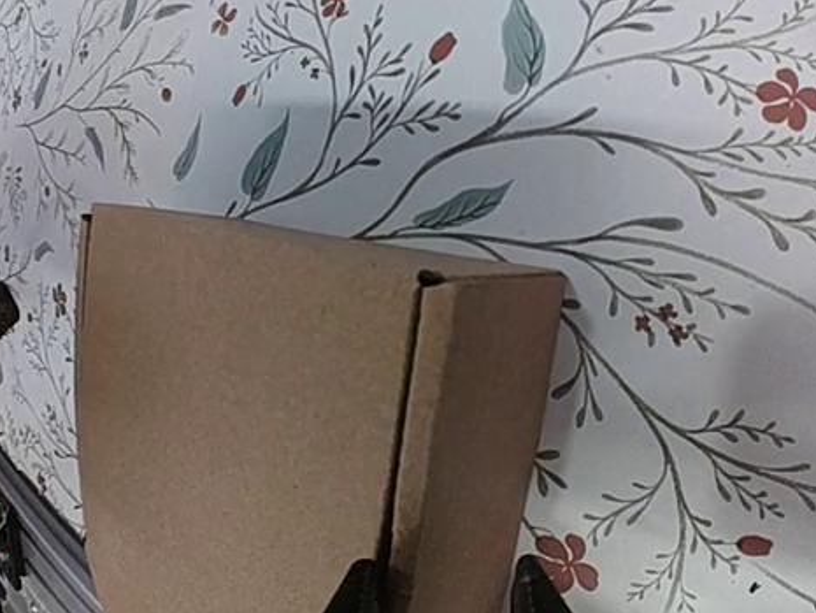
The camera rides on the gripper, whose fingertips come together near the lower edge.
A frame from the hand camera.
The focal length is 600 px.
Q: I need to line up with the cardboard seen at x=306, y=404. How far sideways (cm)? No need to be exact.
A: left 2
